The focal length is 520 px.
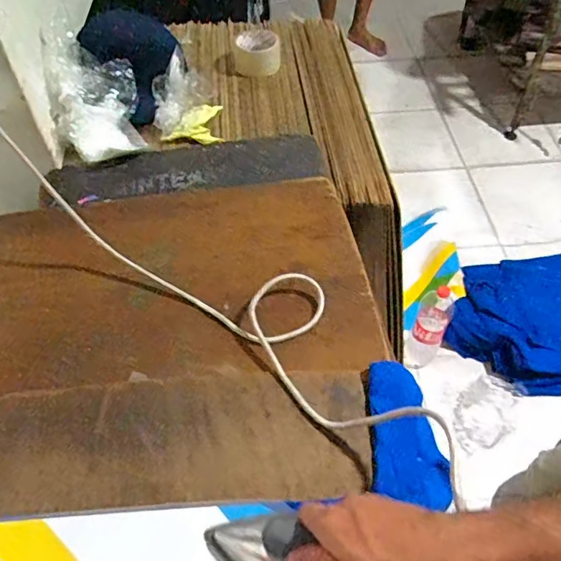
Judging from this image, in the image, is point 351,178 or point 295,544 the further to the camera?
point 351,178

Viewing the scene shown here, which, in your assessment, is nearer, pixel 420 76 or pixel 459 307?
pixel 459 307

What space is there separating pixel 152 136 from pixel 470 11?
220.4 centimetres

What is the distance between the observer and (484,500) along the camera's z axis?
1351 mm

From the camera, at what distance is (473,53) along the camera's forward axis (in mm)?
2367

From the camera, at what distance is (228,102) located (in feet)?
3.097

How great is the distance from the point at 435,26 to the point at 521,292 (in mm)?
1597

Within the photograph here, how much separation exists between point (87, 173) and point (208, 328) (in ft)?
1.226

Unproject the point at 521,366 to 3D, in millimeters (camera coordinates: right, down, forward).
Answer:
(664, 236, 1427)

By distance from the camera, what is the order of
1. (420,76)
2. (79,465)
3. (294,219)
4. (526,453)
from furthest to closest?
(420,76) > (526,453) > (294,219) > (79,465)

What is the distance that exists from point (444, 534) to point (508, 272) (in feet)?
4.860

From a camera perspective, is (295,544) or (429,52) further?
(429,52)

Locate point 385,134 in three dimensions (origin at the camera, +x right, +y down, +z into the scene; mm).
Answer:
(439, -610, 2160)

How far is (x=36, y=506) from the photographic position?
20.82 inches

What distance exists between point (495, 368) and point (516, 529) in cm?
120.6

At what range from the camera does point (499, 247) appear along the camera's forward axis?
175.8cm

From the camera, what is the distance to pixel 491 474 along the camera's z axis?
1.381m

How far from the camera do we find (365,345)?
625mm

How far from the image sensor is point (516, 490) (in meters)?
1.246

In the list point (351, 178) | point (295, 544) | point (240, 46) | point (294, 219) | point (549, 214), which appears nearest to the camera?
point (295, 544)

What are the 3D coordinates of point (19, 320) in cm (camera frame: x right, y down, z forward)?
(-33.8, 5.2, 66.9)

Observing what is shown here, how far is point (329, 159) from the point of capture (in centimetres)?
83.9
